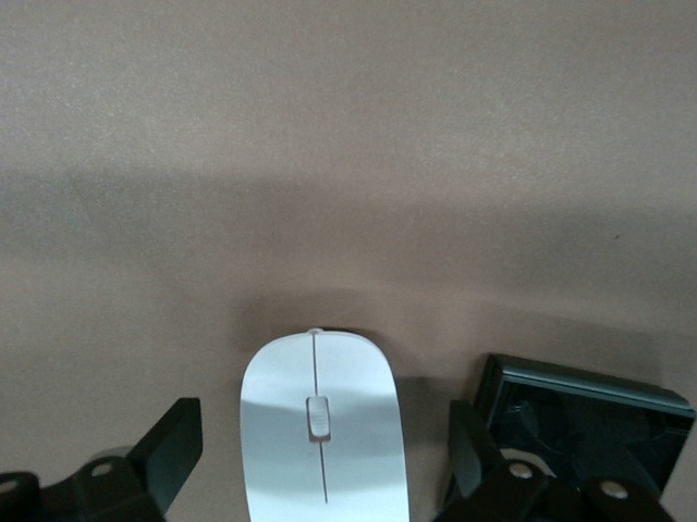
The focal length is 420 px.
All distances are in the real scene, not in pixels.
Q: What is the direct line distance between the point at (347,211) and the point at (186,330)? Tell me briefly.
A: roughly 7 centimetres
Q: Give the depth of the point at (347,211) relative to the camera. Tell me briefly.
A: Somewhere near 15 centimetres.
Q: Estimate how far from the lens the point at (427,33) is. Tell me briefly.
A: 14 centimetres, roughly.
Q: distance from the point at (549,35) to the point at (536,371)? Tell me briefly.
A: Estimated: 11 centimetres.
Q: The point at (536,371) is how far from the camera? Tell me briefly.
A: Around 15 centimetres.
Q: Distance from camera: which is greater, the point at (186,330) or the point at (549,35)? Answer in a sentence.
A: The point at (186,330) is further away.
